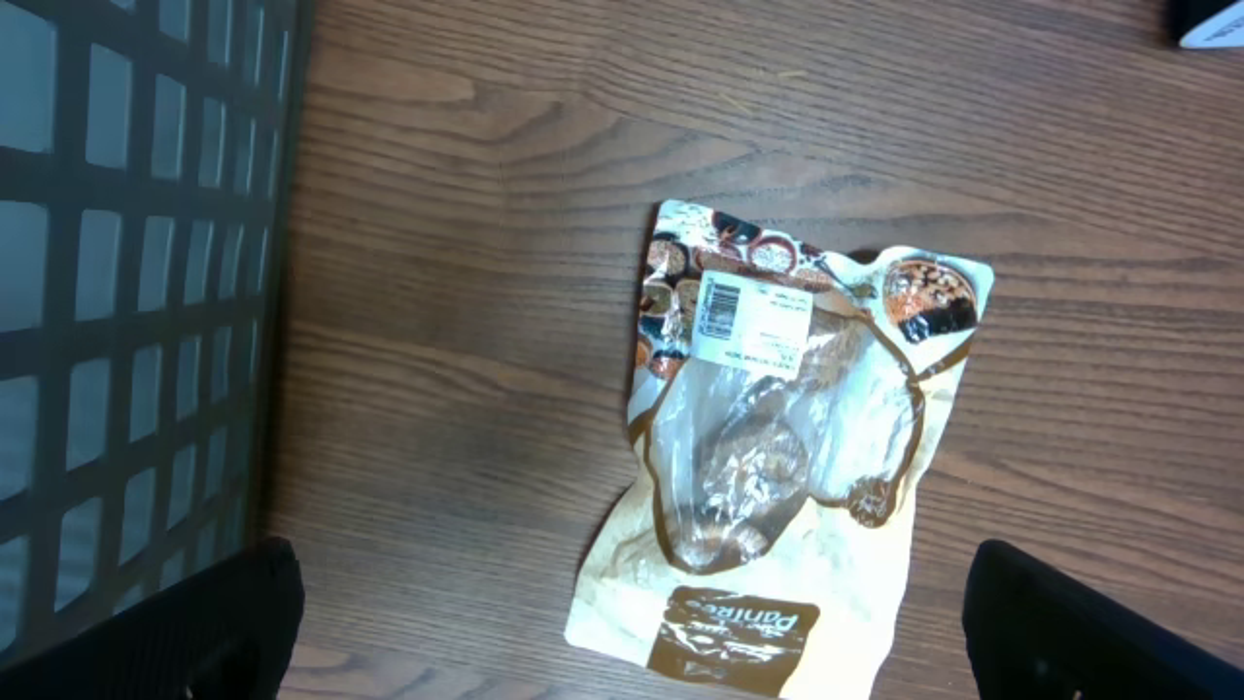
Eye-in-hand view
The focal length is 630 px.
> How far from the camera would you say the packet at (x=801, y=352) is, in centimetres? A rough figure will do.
28 cm from the camera.
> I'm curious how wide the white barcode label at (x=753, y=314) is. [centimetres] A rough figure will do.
About 5 cm across.
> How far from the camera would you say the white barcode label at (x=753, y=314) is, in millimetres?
About 283 mm.
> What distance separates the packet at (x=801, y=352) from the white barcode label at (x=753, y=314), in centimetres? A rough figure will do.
Roughly 3 cm in a straight line.
